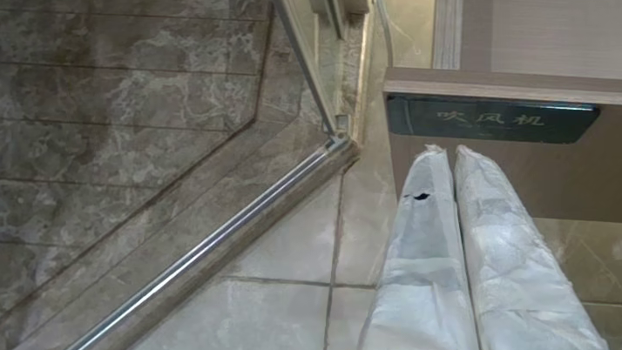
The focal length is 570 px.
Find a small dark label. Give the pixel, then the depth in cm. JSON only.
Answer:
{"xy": [493, 118], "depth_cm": 25.7}

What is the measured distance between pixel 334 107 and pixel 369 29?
12.0 cm

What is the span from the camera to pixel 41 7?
0.739 m

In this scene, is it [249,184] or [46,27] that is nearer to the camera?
[249,184]

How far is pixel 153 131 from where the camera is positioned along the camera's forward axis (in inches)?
26.42

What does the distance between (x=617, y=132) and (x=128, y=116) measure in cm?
55.2

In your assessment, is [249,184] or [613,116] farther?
[249,184]

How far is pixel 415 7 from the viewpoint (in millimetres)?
689

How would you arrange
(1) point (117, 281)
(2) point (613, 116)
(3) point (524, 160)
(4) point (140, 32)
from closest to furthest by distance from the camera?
1. (2) point (613, 116)
2. (3) point (524, 160)
3. (1) point (117, 281)
4. (4) point (140, 32)

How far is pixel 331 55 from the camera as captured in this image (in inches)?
25.58

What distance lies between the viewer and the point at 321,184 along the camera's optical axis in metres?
0.640

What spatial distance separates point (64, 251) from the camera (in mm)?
640

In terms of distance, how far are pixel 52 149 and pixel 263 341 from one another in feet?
1.043

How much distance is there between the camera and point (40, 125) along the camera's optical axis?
689mm

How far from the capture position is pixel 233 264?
0.629m

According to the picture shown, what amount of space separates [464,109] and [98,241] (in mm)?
494

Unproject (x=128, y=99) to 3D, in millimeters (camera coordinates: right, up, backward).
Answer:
(-204, 85, -687)

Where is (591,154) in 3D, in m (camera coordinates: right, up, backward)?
(0.148, 0.011, -0.282)
